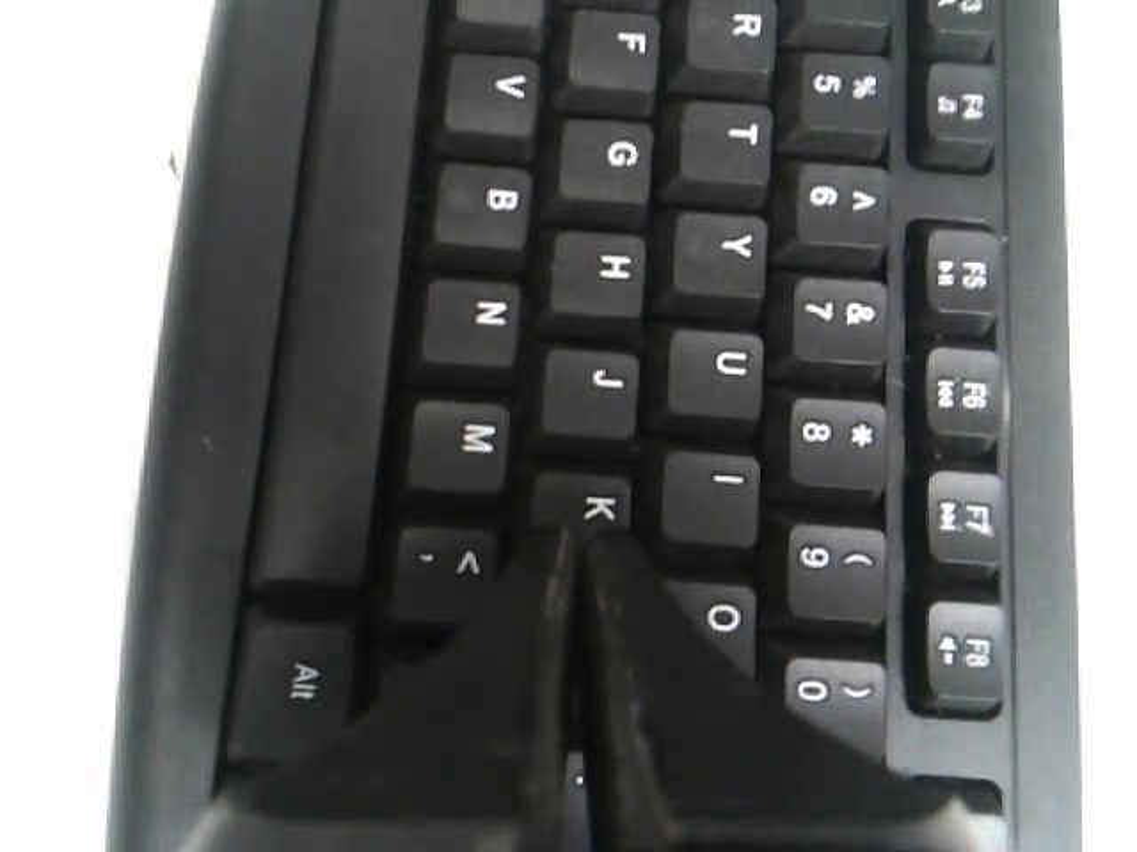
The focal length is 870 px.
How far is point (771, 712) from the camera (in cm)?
7.2
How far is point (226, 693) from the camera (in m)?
0.13
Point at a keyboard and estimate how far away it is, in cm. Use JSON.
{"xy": [693, 274], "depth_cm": 13.8}
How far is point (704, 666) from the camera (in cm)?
8.0
